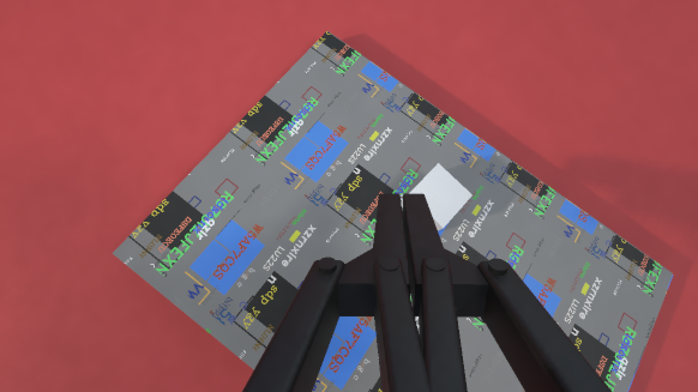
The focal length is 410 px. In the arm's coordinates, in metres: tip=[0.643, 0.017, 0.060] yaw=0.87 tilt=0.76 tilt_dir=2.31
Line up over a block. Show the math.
Block: pixel (441, 194)
Going straight down, the gripper lands at: (379, 228)
Offset right in the picture ≈ 0.023 m
Offset up in the picture ≈ 0.012 m
Picture right, in the arm's axes = (cos(yaw), sin(yaw)) = (cos(0.87), sin(0.87)) = (0.645, 0.764)
Picture up, in the arm's axes = (-sin(yaw), cos(yaw)) = (-0.764, 0.645)
Move = offset right × picture right + offset up × picture up = 0.023 × (0.645, 0.764) + 0.012 × (-0.764, 0.645) = (0.006, 0.025) m
New position = tip + move = (0.643, 0.017) + (0.006, 0.025) = (0.649, 0.042) m
Length of the move = √(0.006² + 0.025²) = 0.026 m
Lined up to begin with (within 0.02 m)? 0.026 ≥ 0.02, so no
